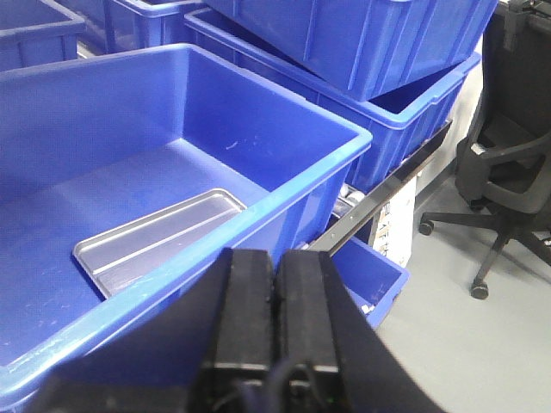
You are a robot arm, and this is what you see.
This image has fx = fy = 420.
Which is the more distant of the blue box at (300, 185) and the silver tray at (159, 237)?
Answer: silver tray
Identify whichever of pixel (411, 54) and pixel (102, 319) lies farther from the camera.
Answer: pixel (411, 54)
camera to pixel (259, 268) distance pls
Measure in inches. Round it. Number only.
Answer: 4
